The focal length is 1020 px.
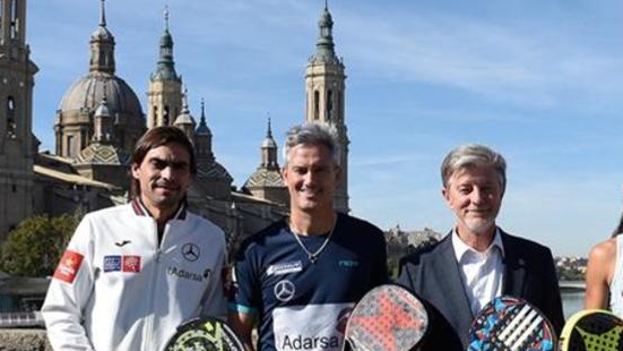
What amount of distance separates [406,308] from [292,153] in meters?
0.70

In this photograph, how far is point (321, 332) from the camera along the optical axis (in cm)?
360

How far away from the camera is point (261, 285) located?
369 centimetres

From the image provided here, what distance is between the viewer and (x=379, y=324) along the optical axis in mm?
3452

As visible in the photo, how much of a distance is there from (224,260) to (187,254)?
0.57 ft

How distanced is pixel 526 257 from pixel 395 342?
620 millimetres

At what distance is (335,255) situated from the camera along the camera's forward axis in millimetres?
3667

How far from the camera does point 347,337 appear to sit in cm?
347

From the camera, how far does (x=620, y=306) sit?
11.8ft

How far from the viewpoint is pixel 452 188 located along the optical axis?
3.68 m

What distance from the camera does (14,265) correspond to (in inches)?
2688

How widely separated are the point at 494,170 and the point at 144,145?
1274mm

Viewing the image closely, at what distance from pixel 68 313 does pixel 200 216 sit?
0.62 metres

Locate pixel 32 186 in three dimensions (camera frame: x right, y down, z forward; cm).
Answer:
(-2171, 87, 8113)

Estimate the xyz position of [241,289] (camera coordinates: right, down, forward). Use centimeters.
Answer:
(-25, 41, 372)

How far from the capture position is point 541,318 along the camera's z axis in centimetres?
344

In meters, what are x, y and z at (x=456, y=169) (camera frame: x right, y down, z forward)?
(0.52, -0.02, 3.67)

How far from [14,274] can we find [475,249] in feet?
218
